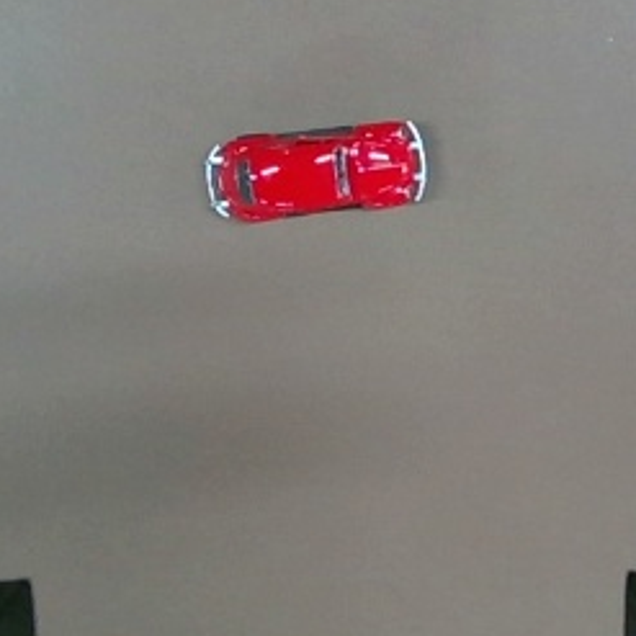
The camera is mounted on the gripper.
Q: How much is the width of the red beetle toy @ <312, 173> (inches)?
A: 1.7 inches.
